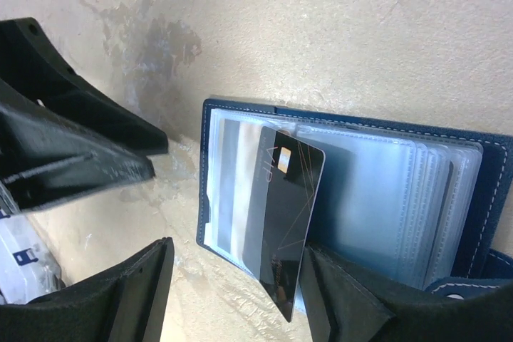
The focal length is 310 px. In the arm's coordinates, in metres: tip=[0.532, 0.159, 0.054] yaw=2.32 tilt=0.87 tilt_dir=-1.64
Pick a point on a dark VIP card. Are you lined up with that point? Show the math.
Dark VIP card: pixel (290, 162)
Going straight down, the gripper lands at: (265, 236)
Offset right in the image ≈ 0.017 m
Offset up in the image ≈ 0.042 m
Image right, in the arm's axes = (cos(yaw), sin(yaw)) = (cos(2.32), sin(2.32)) = (-0.681, 0.732)
Image up, in the arm's axes = (-sin(yaw), cos(yaw)) = (-0.732, -0.681)
Move = offset right × image right + offset up × image up = 0.017 × (-0.681, 0.732) + 0.042 × (-0.732, -0.681) = (-0.042, -0.016) m
Goal = tip + move = (0.532, 0.159) + (-0.042, -0.016) = (0.490, 0.143) m
Length of the move = √((-0.042)² + (-0.016)²) = 0.045 m
Lined up (within 0.02 m)? 0.045 ≥ 0.02, so no
